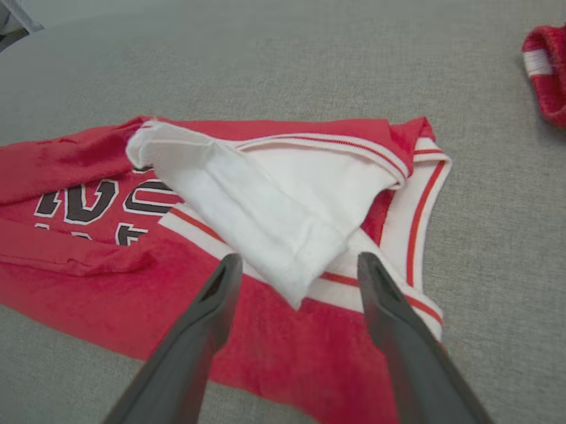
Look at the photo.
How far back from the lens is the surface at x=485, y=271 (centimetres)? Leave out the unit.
13.6

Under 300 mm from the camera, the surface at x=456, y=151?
Yes.

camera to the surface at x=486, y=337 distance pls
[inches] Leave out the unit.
4.8

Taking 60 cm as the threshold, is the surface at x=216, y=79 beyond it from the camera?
No.

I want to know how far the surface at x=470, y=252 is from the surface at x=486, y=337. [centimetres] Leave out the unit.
4.1

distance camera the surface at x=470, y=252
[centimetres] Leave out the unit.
14.2

